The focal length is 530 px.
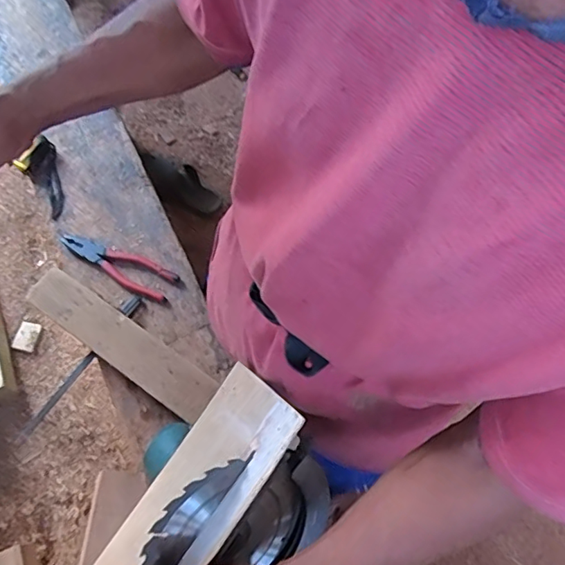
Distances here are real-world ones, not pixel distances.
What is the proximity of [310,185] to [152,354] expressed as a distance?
0.447m

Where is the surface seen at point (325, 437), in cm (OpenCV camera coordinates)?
(4.8, 17.3, 59.0)

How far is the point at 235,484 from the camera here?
1.605 feet

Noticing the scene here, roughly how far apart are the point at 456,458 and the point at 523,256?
22.8 centimetres

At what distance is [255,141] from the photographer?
1.185 feet

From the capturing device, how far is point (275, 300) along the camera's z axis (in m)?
0.403

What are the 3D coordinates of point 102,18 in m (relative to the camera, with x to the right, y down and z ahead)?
(-0.579, -0.847, 1.693)

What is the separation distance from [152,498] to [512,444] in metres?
0.376

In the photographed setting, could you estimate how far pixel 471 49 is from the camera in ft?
0.675

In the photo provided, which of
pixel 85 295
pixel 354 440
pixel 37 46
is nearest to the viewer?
pixel 354 440

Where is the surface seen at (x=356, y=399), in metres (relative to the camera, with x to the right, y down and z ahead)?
(0.071, 0.114, 0.510)

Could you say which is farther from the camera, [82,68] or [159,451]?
[159,451]

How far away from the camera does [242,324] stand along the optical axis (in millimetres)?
527

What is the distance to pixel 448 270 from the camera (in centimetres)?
27.3

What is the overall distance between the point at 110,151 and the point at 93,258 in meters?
0.201

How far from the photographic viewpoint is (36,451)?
82.9cm

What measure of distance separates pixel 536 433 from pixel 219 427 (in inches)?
12.65

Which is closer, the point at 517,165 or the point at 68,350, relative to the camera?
the point at 517,165

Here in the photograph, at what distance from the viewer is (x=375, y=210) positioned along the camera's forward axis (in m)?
0.290

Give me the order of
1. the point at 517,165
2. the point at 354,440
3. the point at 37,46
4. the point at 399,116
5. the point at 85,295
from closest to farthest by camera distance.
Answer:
1. the point at 517,165
2. the point at 399,116
3. the point at 354,440
4. the point at 85,295
5. the point at 37,46

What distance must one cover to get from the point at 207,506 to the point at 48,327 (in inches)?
22.02

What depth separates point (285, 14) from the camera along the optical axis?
0.269 meters

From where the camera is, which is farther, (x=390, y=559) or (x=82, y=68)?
(x=82, y=68)
